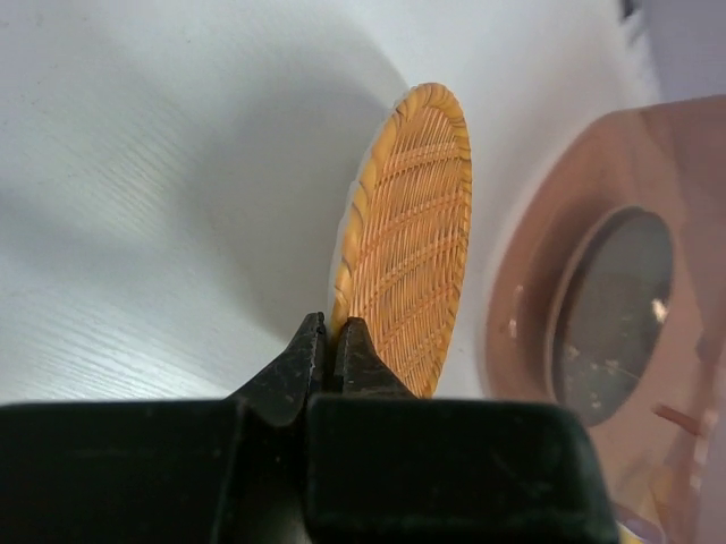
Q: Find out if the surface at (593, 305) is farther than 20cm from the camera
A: Yes.
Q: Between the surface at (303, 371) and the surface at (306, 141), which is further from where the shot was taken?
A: The surface at (306, 141).
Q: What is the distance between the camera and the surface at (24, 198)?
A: Around 17cm.
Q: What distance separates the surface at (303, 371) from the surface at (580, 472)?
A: Around 7cm.
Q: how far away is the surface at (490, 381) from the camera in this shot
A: Around 38cm.
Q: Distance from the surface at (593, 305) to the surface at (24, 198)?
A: Around 39cm.
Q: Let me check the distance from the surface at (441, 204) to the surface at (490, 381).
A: Around 21cm.
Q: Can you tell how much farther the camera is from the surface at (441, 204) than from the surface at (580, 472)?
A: Around 20cm.
